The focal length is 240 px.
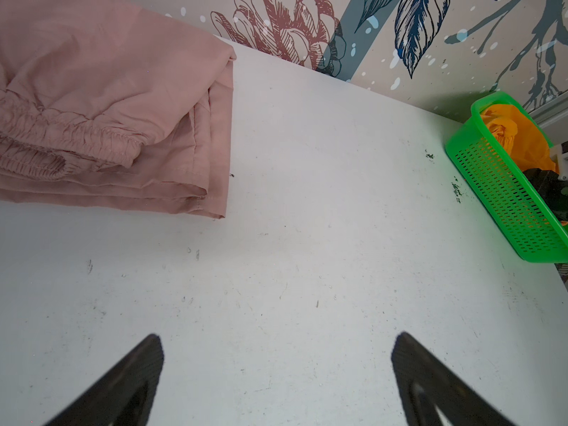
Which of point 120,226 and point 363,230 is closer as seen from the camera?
point 120,226

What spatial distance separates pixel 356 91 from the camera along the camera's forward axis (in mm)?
522

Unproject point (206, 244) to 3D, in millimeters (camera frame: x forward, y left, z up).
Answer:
(277, 90, -34)

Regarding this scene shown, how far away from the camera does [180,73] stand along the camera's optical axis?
282mm

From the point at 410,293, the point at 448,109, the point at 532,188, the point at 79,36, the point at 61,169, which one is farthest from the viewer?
the point at 448,109

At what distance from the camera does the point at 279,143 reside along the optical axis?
1.240ft

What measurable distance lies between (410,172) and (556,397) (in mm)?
430

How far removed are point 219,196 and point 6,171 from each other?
0.630ft

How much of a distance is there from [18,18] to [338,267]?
1.452ft

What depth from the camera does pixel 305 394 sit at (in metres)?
0.265

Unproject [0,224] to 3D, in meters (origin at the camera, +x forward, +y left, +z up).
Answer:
(0.208, 0.256, -0.009)

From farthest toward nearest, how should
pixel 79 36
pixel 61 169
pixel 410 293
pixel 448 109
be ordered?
pixel 448 109 > pixel 410 293 > pixel 79 36 > pixel 61 169

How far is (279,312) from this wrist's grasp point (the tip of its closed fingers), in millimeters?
200

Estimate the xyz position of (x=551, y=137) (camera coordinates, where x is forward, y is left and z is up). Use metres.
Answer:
(0.667, -0.722, 0.191)

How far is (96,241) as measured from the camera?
23.4 cm

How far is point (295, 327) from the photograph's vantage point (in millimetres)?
287

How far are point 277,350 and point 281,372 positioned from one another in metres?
0.021

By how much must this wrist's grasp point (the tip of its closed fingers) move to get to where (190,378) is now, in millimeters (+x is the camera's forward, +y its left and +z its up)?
(133, 86, -98)

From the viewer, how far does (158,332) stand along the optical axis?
0.230 metres

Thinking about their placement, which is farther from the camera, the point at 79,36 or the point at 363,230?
the point at 363,230

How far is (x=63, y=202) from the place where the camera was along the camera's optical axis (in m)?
0.228

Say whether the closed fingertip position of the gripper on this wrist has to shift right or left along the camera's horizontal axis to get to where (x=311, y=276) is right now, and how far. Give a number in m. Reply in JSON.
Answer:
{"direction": "right", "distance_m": 0.039}

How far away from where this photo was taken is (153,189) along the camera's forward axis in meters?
0.262

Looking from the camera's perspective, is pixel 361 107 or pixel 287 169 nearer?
pixel 287 169

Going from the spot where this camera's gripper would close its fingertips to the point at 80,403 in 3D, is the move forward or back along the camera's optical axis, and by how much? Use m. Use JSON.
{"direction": "back", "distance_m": 0.033}

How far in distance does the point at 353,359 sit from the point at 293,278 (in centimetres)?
11.7

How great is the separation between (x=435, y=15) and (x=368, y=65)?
12.9 cm
